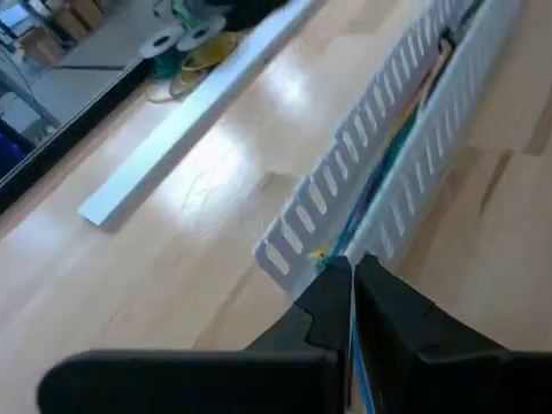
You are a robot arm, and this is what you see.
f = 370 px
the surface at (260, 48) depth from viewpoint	42.3 cm.
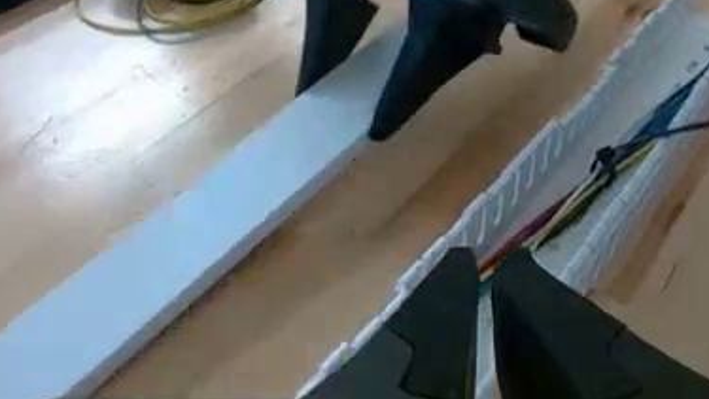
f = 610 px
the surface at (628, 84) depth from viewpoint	34.5 cm.
